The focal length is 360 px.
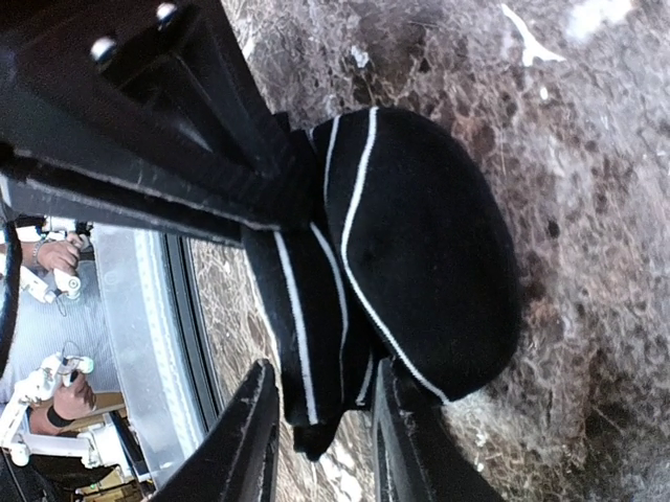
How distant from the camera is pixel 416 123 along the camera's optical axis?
0.071 meters

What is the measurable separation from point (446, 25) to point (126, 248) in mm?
337

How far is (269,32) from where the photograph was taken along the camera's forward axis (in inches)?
4.54

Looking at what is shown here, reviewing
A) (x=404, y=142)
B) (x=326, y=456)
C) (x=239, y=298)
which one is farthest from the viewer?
(x=239, y=298)

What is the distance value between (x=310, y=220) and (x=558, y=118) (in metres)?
0.061

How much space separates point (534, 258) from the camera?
0.061 meters

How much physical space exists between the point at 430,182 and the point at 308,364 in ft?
0.157

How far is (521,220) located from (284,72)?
0.090 m

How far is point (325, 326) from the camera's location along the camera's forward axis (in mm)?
82

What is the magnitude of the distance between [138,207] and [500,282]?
81mm

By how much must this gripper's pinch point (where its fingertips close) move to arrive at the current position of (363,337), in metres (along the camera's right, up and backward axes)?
(0.008, 0.009, -0.005)

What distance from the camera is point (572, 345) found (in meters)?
0.056

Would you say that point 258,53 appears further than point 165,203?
Yes

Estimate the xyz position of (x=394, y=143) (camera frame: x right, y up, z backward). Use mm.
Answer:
(14, 23, -72)

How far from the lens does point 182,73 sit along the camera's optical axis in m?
0.084

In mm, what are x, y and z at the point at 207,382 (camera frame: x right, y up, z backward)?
(-71, -79, -200)

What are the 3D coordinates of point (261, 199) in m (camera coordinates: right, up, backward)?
(-0.014, 0.012, -0.079)

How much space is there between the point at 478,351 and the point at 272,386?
0.146ft

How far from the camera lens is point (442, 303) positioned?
6.8cm

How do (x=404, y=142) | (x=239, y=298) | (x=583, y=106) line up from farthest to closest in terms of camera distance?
(x=239, y=298) → (x=404, y=142) → (x=583, y=106)

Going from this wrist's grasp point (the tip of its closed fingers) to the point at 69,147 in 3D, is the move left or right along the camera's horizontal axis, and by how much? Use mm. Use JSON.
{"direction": "left", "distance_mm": 46}

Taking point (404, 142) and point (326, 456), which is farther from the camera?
point (326, 456)

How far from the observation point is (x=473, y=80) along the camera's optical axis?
6.5 cm

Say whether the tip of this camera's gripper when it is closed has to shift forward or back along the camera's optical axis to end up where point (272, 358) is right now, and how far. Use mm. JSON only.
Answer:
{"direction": "forward", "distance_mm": 56}

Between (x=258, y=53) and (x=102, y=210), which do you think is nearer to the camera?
(x=102, y=210)

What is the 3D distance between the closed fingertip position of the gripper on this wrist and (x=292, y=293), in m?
0.022

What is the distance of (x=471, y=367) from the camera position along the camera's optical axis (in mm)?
66
